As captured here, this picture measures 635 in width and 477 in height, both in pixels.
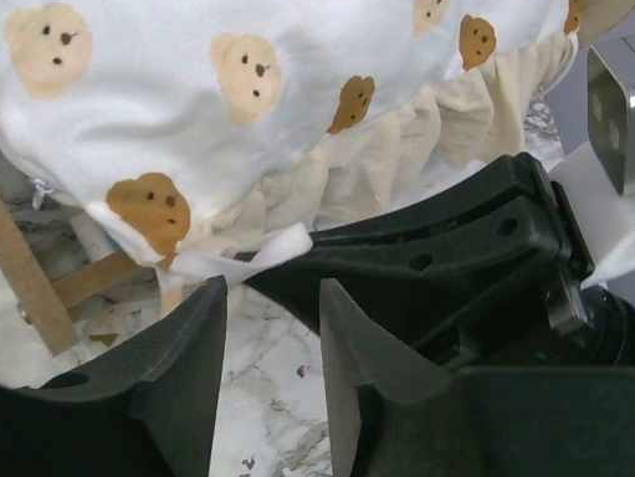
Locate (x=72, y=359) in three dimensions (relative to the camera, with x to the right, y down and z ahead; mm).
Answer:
(-163, 81, 317)

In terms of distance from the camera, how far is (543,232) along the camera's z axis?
161mm

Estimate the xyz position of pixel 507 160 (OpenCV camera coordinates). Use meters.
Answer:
(0.072, -0.030, 0.188)

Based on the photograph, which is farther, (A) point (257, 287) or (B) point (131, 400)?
(A) point (257, 287)

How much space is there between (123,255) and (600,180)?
20.2 cm

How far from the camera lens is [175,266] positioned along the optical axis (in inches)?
8.39

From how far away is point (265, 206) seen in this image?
0.262m

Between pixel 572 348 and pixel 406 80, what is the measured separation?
185 millimetres

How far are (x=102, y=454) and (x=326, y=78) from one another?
217mm

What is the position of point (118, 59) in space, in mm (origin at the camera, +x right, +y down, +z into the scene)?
(-78, -70, 184)

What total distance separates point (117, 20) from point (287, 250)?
0.111m

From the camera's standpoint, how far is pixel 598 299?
20.1 cm

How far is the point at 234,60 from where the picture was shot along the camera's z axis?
0.203m

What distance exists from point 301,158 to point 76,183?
124 millimetres

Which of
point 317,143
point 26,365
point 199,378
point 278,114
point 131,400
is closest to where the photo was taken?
point 131,400

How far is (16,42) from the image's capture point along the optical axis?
0.178 meters

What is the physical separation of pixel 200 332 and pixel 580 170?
0.155m

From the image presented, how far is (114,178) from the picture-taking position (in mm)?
195

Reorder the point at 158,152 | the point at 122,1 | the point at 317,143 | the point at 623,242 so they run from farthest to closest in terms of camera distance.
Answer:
1. the point at 317,143
2. the point at 158,152
3. the point at 122,1
4. the point at 623,242

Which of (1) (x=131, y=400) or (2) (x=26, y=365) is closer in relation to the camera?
(1) (x=131, y=400)

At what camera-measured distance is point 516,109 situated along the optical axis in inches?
14.76

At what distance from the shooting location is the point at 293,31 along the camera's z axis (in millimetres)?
216

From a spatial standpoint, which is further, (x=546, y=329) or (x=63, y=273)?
(x=63, y=273)
